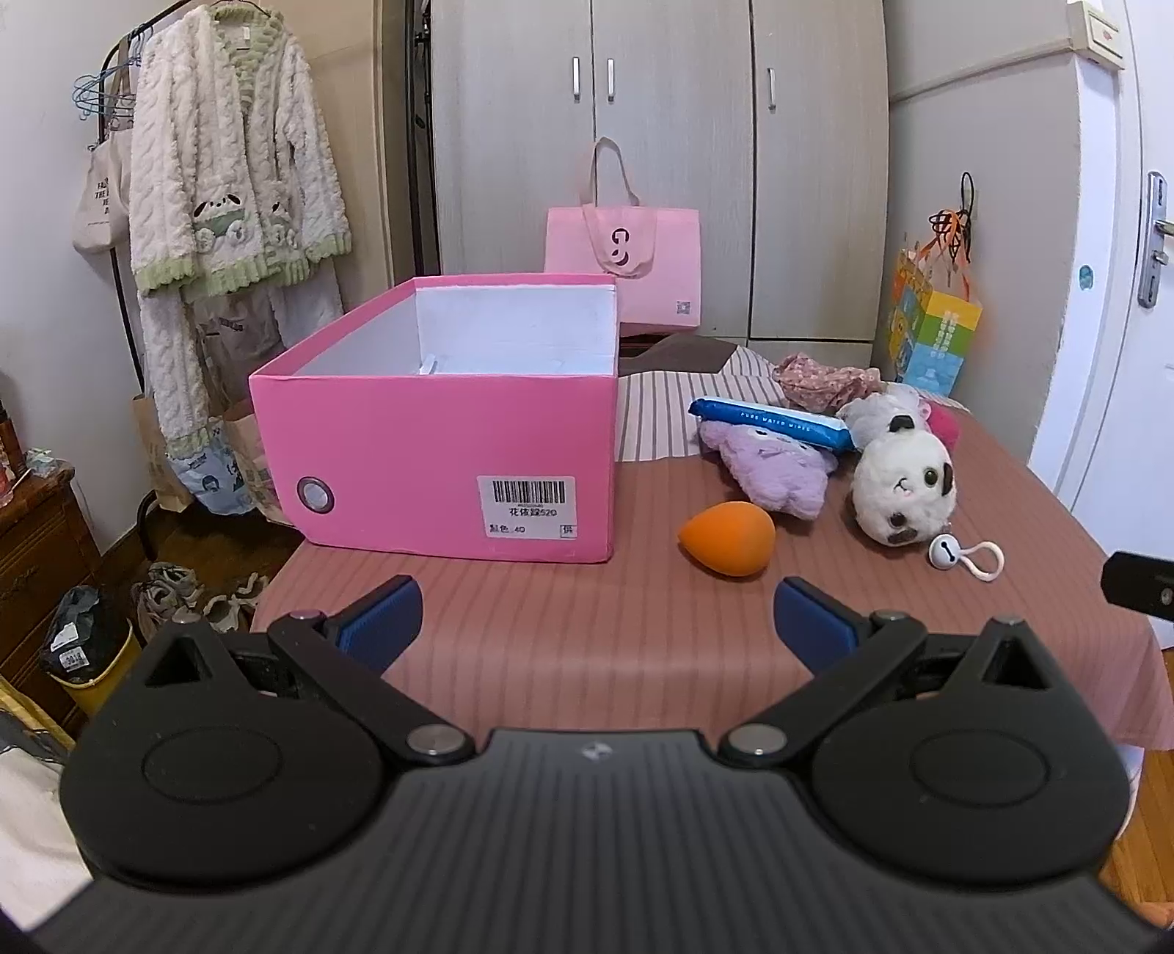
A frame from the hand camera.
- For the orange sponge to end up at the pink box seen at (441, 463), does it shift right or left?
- Left
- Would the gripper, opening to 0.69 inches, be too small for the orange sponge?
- Yes
